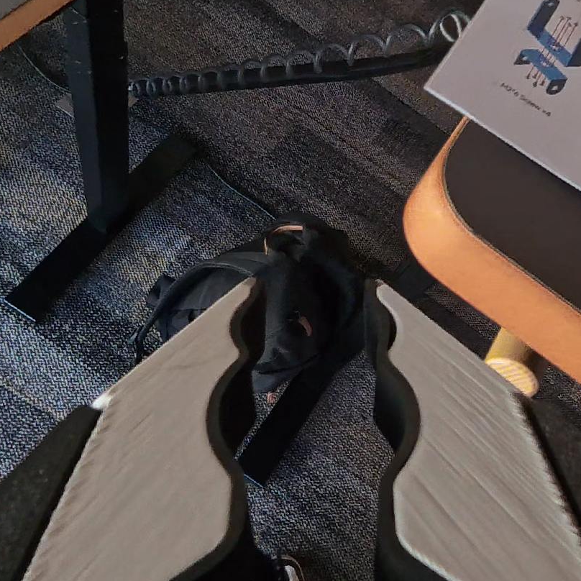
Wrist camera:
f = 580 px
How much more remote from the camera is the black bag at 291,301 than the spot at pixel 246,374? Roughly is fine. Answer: 81 centimetres
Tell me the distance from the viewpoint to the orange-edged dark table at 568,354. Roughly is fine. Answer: 20 centimetres
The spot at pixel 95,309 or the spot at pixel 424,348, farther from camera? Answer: the spot at pixel 95,309
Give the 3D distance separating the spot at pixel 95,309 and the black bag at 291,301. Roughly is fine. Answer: 54 centimetres
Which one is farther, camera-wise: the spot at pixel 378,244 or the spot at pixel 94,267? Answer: the spot at pixel 378,244
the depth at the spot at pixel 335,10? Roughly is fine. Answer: 181 centimetres
